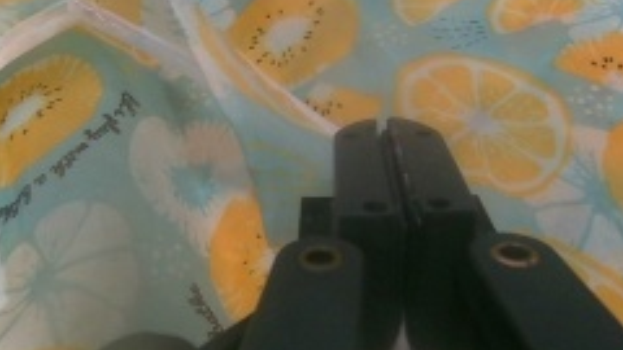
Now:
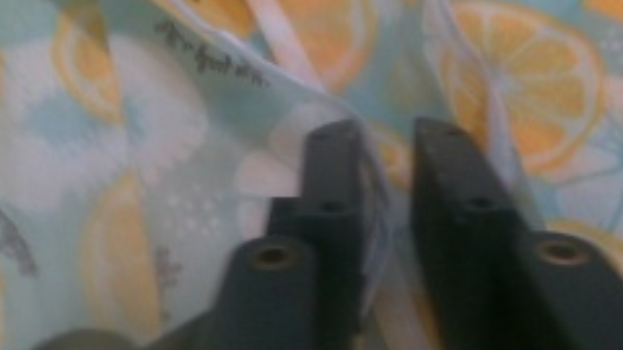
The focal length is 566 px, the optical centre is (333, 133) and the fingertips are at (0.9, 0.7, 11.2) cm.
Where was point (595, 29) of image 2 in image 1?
[564, 87]
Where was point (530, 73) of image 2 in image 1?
[511, 120]
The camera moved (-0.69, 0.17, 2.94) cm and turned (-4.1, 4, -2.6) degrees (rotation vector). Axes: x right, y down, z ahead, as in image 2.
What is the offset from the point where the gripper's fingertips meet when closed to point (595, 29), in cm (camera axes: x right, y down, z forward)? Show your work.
In image 1: (564, 87)
Lens distortion: small
Without the rotation = (564, 87) rotated by (4.1, -4, 2.6) degrees = (523, 57)
Parallax in x = 523 − 595 = -72 px
Pixels from centre = 523 − 333 = 190 px
Depth = (focal length × move right − pixels from centre × move ahead) / parallax = (566 × (-0.69) − 190 × 2.94) / (-72) = (-390.54 − 558.6) / (-72) = -949.14 / (-72) = 13.2 cm
Right of the camera = (x − centre x) × depth / focal length = (595 − 333) × 13.2 / 566 = 6.1 cm
Down from the camera = (y − centre y) × depth / focal length = (29 − 133) × 13.2 / 566 = -2.4 cm
From the fingertips = (right, down, depth) − fingertips = (6.1, -2.4, 13.2) − (0.9, 0.7, 11.2) = (5.2, -3.1, 2.0) cm
Would closing now pinch that exact spot? no
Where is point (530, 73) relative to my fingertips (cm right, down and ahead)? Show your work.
In image 1: (511, 120)
Lens distortion: small
Without the rotation = (511, 120) rotated by (4.1, -4, 2.6) degrees = (470, 87)
Parallax in x = 470 − 530 = -60 px
Pixels from centre = 470 − 333 = 137 px
Depth = (focal length × move right − pixels from centre × move ahead) / parallax = (566 × (-0.69) − 137 × 2.94) / (-60) = (-390.54 − 402.78) / (-60) = -793.32 / (-60) = 13.2 cm
Right of the camera = (x − centre x) × depth / focal length = (530 − 333) × 13.2 / 566 = 4.6 cm
Down from the camera = (y − centre y) × depth / focal length = (73 − 133) × 13.2 / 566 = -1.4 cm
From the fingertips = (right, down, depth) − fingertips = (4.6, -1.4, 13.2) − (0.9, 0.7, 11.2) = (3.7, -2.1, 2.0) cm
Would closing now pinch that exact spot? no
